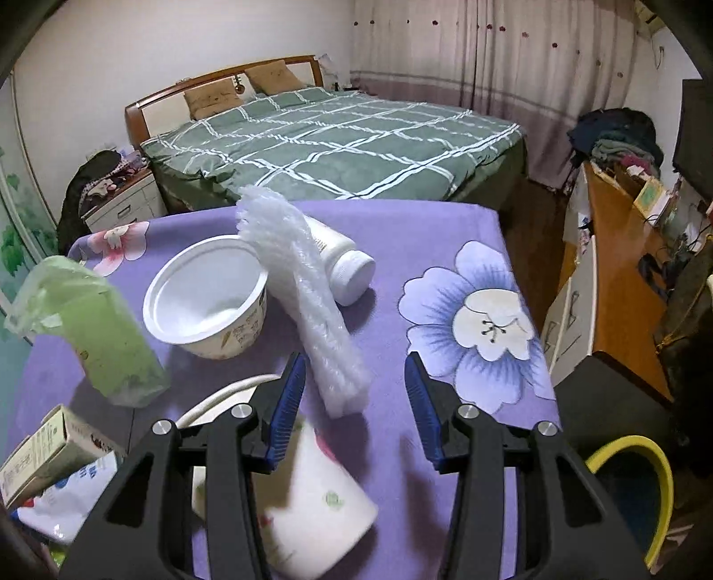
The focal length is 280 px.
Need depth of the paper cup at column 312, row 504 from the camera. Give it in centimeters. 7.8 cm.
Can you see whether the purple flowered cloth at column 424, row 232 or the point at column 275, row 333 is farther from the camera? The purple flowered cloth at column 424, row 232.
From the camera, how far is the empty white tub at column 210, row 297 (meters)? 0.188 m.
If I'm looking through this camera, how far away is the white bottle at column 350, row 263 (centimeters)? 18.3 cm.
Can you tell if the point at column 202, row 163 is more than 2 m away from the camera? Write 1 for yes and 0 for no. 0
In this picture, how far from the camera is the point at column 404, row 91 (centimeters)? 238.8 cm.
